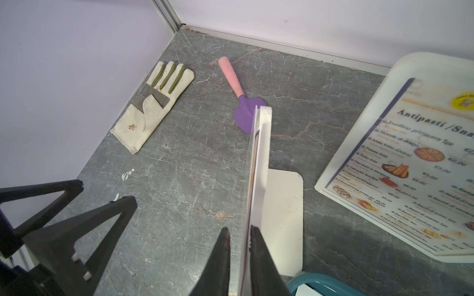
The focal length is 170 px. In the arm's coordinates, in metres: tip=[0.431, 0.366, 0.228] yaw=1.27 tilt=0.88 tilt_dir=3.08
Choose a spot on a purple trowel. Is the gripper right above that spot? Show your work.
Purple trowel: pixel (244, 112)
Going straight down, the gripper lands at: (273, 224)
Gap right in the image ≈ -0.047 m
Gap up in the image ≈ 0.206 m
Image right, in the arm's axes = (cos(yaw), sin(yaw)) = (cos(1.27), sin(1.27)) = (0.296, 0.955)
Image up, in the arm's axes = (-sin(yaw), cos(yaw)) = (-0.955, 0.296)
Move = gap right × image right + gap up × image up = -0.047 × (0.296, 0.955) + 0.206 × (-0.955, 0.296) = (-0.211, 0.016) m
Goal = tip + move = (0.431, 0.366) + (-0.211, 0.016) = (0.220, 0.382) m
Length of the move = √((-0.211)² + 0.016²) = 0.212 m
Lined up (within 0.02 m)? 0.212 ≥ 0.02, so no
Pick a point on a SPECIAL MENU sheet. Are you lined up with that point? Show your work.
SPECIAL MENU sheet: pixel (405, 175)
Going straight down, the gripper lands at: (273, 224)
Gap right in the image ≈ 0.138 m
Gap up in the image ≈ 0.046 m
Image right, in the arm's axes = (cos(yaw), sin(yaw)) = (cos(1.27), sin(1.27)) = (0.296, 0.955)
Image up, in the arm's axes = (-sin(yaw), cos(yaw)) = (-0.955, 0.296)
Move = gap right × image right + gap up × image up = 0.138 × (0.296, 0.955) + 0.046 × (-0.955, 0.296) = (-0.003, 0.145) m
Goal = tip + move = (0.431, 0.366) + (-0.003, 0.145) = (0.428, 0.511) m
Length of the move = √((-0.003)² + 0.145²) = 0.145 m
Lined up (within 0.02 m)? 0.145 ≥ 0.02, so no
